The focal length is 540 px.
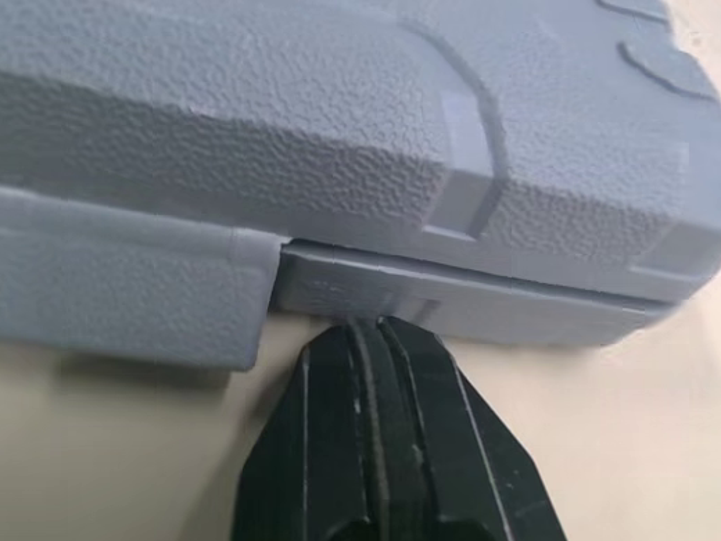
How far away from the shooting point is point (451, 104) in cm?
7.4

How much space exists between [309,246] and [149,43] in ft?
0.111

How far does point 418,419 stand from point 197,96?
0.147ft

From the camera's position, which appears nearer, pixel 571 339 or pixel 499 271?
pixel 499 271

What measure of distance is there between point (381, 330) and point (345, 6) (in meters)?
0.047

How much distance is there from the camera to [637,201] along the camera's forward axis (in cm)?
7.9

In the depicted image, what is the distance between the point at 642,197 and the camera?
0.080m

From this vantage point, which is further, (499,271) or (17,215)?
(499,271)

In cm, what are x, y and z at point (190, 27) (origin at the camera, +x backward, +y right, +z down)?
(-6.4, -2.0, -2.9)

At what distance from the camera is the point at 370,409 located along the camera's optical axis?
65 mm

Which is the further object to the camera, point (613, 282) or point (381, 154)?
point (613, 282)

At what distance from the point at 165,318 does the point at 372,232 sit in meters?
0.031

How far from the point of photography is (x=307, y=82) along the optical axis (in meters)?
0.066

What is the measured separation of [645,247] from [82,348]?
0.276ft

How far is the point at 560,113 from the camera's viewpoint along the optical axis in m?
0.082

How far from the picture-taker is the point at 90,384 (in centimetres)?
8.0

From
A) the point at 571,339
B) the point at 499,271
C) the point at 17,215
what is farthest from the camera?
the point at 571,339

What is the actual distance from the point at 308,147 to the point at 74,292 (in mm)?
35

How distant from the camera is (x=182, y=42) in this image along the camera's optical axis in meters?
0.063

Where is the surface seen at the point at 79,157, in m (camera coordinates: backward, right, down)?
(-0.063, -0.034, -0.014)

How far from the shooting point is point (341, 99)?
0.220 feet

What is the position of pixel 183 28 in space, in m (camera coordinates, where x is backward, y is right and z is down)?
(-0.064, -0.021, -0.029)

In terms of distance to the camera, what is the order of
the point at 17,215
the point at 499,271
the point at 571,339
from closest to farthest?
the point at 17,215, the point at 499,271, the point at 571,339
